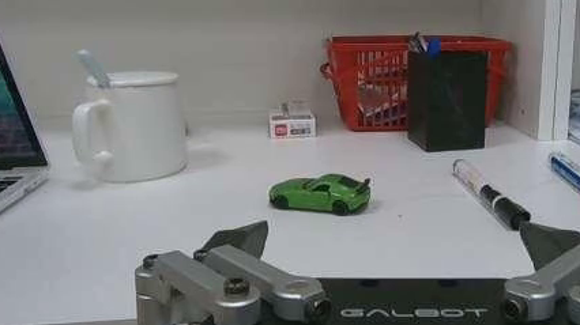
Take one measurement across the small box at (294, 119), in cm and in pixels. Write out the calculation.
True size ~ 5.7 cm
Endpoints: (270, 119), (315, 119)
Size in pixels = 315 - 270 = 45 px
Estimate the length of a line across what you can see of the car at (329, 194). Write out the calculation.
True size ~ 8.1 cm
Endpoints: (270, 194), (369, 194)
Size in pixels = 369 - 270 = 99 px
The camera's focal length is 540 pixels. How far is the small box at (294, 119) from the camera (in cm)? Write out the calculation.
Distance = focal length * true size / size in pixels = 540 * 5.7 / 45 = 68.4 cm
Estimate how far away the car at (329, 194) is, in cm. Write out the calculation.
Distance = focal length * true size / size in pixels = 540 * 8.1 / 99 = 44.2 cm
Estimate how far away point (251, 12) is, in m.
0.815
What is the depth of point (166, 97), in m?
0.511
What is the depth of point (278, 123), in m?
0.668
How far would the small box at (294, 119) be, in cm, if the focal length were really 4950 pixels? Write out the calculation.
Distance = focal length * true size / size in pixels = 4950 * 5.7 / 45 = 627.0 cm
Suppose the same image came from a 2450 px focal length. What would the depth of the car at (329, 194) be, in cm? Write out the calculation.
Distance = focal length * true size / size in pixels = 2450 * 8.1 / 99 = 200.5 cm
